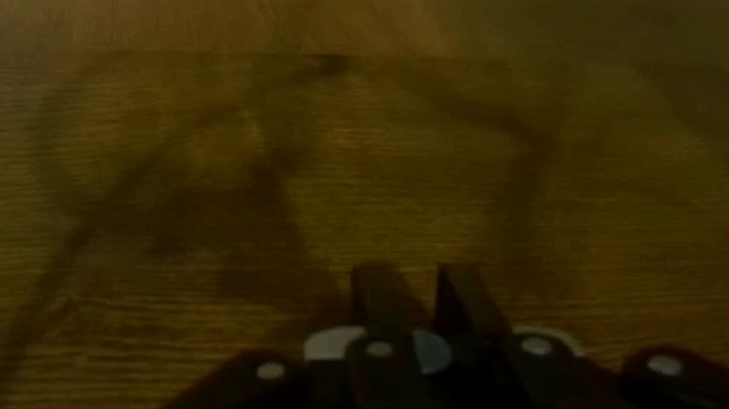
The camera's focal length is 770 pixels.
The depth of point (x=605, y=240) is 22.1 centimeters.
The range from the camera to point (x=579, y=316) is 19.5 centimeters.
For point (x=478, y=291) versus point (x=117, y=243), the deeper object is point (x=117, y=243).
